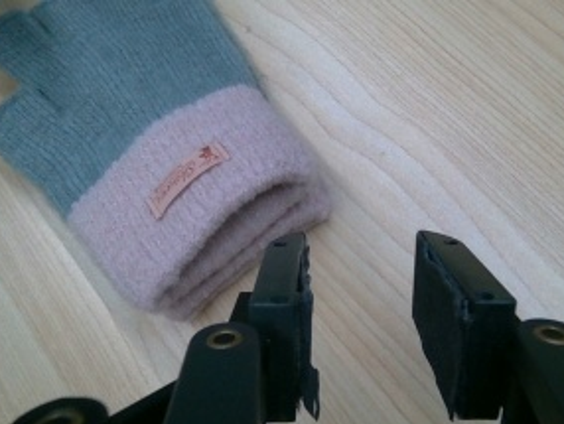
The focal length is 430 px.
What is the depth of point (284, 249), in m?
0.099
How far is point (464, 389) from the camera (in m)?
0.076
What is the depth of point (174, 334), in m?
0.166
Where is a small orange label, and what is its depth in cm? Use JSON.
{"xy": [210, 154], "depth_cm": 14.4}
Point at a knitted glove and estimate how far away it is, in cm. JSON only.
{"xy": [194, 194], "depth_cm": 13.9}
